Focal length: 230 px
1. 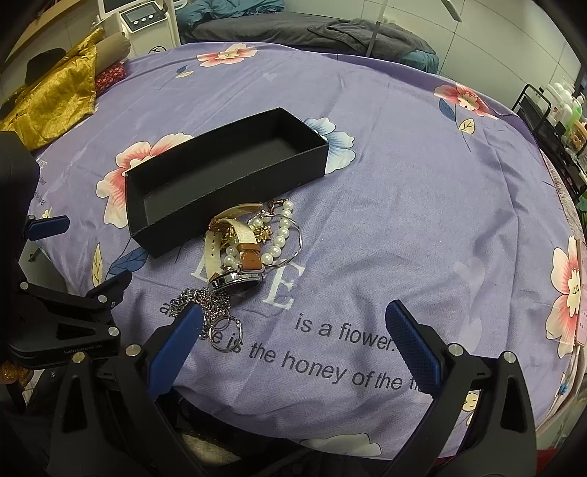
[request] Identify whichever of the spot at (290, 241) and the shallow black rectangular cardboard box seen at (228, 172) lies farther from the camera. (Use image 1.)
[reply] the shallow black rectangular cardboard box seen at (228, 172)
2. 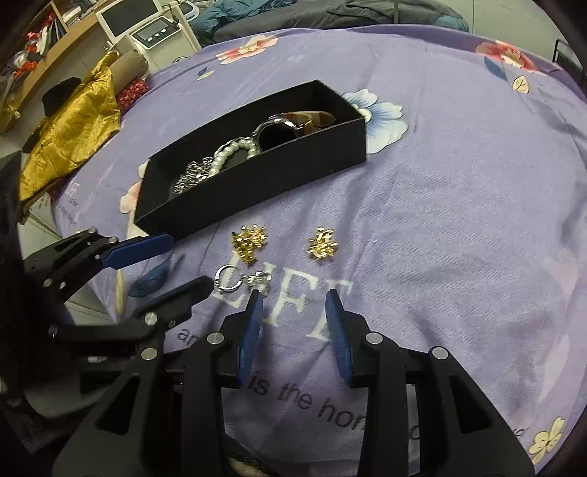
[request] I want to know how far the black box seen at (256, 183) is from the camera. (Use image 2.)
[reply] 0.161 m
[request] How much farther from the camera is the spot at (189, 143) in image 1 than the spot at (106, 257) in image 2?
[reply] 0.095 m
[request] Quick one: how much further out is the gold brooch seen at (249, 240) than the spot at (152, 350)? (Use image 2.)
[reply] 0.095 m
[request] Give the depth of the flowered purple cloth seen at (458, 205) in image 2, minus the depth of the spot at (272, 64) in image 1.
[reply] -0.280 m
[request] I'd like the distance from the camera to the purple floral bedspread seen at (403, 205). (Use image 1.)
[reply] 0.211 m
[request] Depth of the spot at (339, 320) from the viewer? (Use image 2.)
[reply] 0.091 m
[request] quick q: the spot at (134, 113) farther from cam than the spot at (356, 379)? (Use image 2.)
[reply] yes
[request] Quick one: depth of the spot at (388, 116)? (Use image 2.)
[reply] 0.186 m
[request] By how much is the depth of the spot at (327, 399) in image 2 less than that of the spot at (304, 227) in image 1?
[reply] 0.101 m
